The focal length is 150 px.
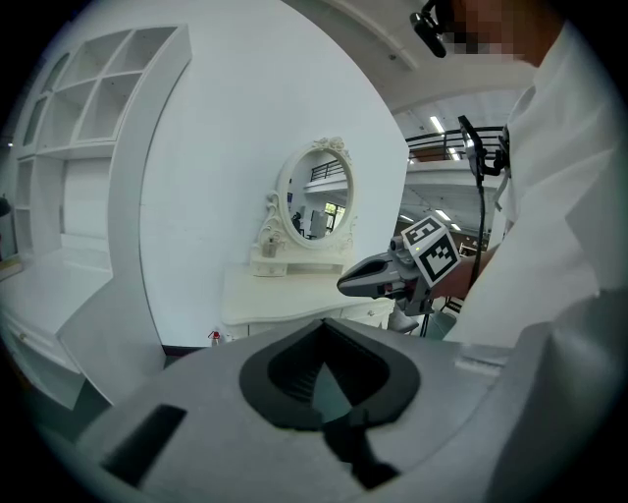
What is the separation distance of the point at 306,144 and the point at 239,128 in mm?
386

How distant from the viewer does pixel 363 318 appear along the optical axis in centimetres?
75.3

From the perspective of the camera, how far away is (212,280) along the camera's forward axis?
2.530 ft

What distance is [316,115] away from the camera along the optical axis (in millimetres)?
758

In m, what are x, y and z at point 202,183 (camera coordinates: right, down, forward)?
(-0.597, -0.356, 0.628)

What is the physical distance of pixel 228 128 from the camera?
0.59 metres

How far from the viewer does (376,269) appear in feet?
0.85

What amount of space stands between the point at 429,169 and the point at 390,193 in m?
0.96

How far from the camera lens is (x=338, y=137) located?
2.745 feet

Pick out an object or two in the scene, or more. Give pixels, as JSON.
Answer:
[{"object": "oval white-framed mirror", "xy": [316, 201]}]

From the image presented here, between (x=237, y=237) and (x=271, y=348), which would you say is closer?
(x=271, y=348)

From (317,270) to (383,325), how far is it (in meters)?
0.59

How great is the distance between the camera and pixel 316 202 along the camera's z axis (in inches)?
37.22

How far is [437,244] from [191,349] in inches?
57.22

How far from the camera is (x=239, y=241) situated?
0.79 metres

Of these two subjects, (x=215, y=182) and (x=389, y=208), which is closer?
(x=215, y=182)

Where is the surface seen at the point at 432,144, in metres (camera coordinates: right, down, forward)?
(1.808, -1.654, 1.661)

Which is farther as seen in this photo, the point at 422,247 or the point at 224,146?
the point at 224,146
